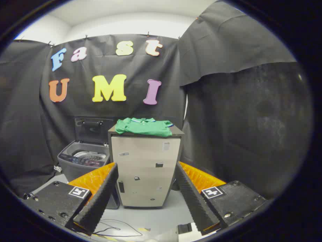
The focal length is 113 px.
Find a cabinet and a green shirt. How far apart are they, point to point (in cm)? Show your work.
Cabinet: at (145, 167), depth ≈ 58.2 cm
Green shirt: at (144, 126), depth ≈ 62.8 cm
Gap across the image ≈ 26.9 cm
Depth gap = 62.8 - 58.2 = 4.6 cm
Total distance = √(gap across the image² + depth gap²) = √(26.9² + 4.6²) = 27.3 cm
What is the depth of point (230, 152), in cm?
55.6
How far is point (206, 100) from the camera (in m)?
0.791
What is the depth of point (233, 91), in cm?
50.7
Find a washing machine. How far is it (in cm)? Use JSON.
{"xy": [83, 160], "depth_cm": 59.1}
